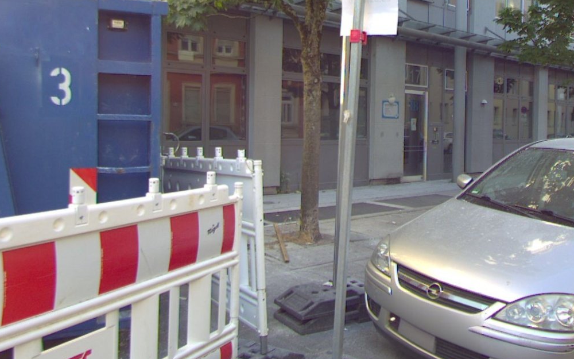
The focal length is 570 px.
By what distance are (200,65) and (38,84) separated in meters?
7.35

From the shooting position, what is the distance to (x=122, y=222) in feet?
26.6

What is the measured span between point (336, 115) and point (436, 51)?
13.3 feet

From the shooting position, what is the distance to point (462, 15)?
13.9 meters

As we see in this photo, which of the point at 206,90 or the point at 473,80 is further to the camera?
the point at 473,80

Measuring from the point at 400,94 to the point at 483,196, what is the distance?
990 cm

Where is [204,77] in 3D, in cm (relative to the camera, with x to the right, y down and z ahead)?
(-151, -180, 1054)

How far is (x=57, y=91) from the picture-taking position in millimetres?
3305

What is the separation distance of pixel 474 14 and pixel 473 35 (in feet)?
1.90

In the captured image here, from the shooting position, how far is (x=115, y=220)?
750 centimetres

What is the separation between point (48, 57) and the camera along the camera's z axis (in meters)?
3.26

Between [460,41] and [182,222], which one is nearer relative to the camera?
[182,222]

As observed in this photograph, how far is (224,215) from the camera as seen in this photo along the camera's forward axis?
28.6 feet

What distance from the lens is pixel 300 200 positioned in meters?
10.2

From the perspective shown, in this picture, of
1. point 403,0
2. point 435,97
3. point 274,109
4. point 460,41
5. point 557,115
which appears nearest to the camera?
point 403,0

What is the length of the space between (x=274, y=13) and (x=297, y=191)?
11.4ft

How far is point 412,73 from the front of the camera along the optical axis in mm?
17019

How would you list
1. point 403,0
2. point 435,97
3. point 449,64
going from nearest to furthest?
point 403,0 → point 449,64 → point 435,97

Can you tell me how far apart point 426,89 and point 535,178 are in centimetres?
1075

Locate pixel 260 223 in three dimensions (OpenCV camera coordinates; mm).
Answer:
(-358, 582, 8150)

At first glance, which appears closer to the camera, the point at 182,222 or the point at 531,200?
the point at 531,200

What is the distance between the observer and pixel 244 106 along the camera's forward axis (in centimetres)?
1111

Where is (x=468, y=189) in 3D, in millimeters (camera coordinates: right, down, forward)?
(1399, 80, 4283)
